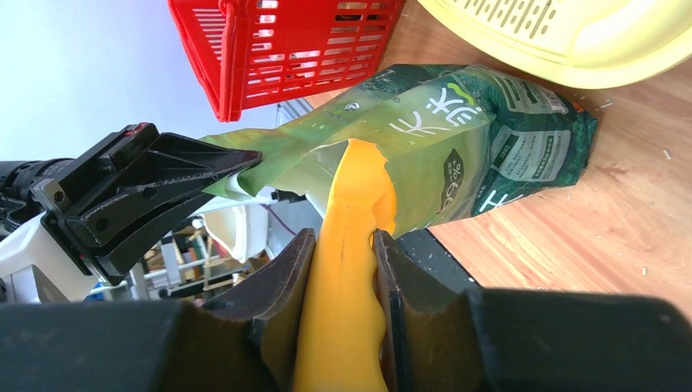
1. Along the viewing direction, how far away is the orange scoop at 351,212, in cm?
around 13.9 cm
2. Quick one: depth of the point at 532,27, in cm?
around 24.6 cm
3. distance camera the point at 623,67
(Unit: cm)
around 21.3 cm
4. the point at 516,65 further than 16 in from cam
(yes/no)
no
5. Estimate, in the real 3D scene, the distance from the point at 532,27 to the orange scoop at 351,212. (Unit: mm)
around 211 mm
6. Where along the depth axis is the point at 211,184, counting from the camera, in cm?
around 24.9 cm
